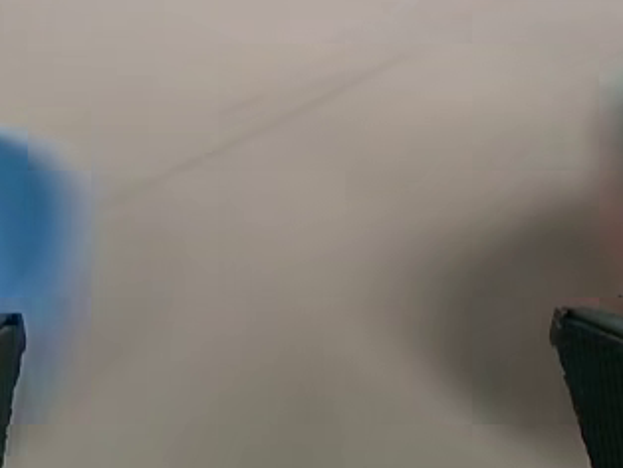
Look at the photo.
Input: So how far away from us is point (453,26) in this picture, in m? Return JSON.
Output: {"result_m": 0.416}
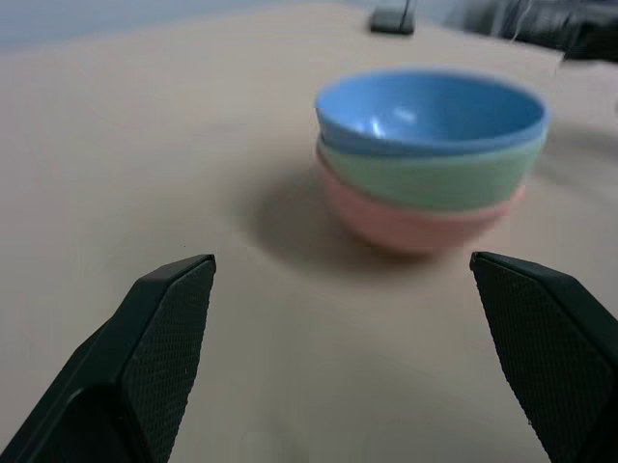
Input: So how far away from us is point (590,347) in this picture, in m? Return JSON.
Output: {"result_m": 0.060}
